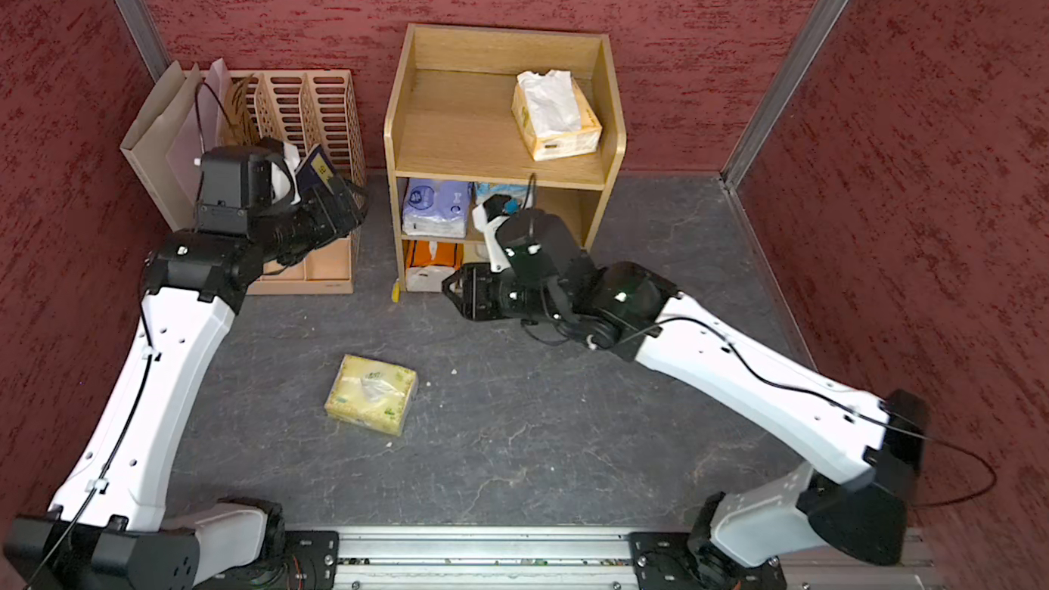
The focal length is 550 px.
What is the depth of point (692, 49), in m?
1.025
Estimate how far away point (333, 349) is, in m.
0.954
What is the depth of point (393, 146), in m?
0.753
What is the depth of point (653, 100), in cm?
112.2
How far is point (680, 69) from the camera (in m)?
1.067
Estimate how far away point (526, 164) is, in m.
0.795
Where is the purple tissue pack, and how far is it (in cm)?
(431, 207), 86.9 cm
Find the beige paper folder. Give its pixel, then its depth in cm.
(169, 110), 89.9 cm
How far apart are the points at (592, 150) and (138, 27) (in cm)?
81.0
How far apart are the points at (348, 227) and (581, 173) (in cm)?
35.4
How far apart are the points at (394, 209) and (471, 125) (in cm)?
17.7
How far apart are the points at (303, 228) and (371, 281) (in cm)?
44.1
